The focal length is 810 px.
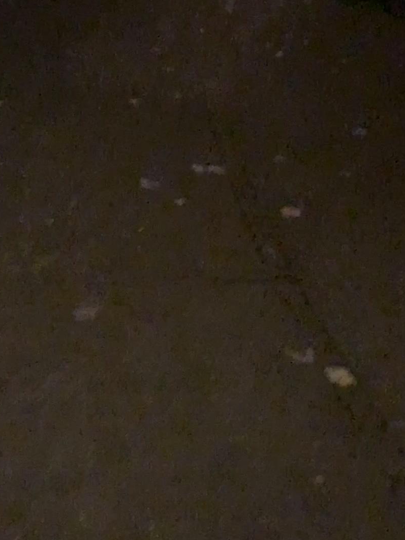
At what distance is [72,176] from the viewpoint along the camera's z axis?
13.2 ft

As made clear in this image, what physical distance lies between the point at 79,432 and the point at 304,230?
1.98 metres

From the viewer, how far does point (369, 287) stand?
3428mm

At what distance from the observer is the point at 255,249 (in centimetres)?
364

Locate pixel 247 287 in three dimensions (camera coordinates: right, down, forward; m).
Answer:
(0.18, 0.07, 3.28)

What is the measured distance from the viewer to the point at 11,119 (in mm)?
4574

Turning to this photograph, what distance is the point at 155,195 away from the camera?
13.1 feet

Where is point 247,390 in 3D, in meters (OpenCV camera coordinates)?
(0.14, 0.39, 2.58)

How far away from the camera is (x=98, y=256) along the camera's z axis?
3.30 metres

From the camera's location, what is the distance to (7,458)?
2.09m

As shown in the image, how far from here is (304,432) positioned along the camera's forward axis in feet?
7.95

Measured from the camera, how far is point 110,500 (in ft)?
6.59

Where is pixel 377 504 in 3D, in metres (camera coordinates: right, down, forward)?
(0.47, 0.63, 2.17)
